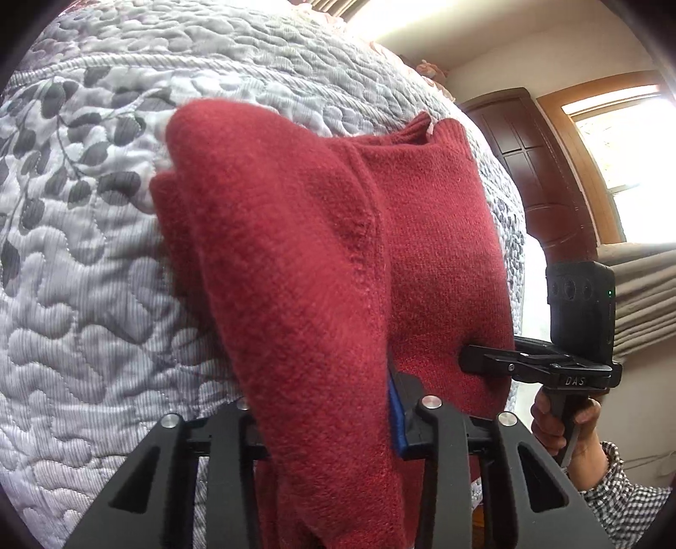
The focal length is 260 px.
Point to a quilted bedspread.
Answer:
(85, 296)

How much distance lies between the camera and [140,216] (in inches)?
3.74

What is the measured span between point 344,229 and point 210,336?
0.273ft

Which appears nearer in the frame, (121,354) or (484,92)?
(121,354)

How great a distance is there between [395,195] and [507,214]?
350 mm

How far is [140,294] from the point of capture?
96mm

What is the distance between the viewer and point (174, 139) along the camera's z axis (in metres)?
0.070

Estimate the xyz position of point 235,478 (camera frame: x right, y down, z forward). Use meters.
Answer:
(-0.025, 0.046, 0.047)

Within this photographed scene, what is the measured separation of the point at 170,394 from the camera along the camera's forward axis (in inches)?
3.89

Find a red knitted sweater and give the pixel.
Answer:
(321, 262)

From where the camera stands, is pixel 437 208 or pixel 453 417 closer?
pixel 453 417

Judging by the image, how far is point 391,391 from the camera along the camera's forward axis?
8.9cm

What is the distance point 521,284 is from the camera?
0.462 metres

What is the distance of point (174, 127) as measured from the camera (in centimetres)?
6.9

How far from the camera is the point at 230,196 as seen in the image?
0.070m

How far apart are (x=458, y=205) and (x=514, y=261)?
0.384 meters

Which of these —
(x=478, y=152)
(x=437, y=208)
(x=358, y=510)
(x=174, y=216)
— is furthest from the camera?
(x=478, y=152)

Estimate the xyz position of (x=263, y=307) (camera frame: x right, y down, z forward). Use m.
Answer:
(-0.021, 0.005, 0.070)

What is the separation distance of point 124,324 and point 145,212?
0.054 meters
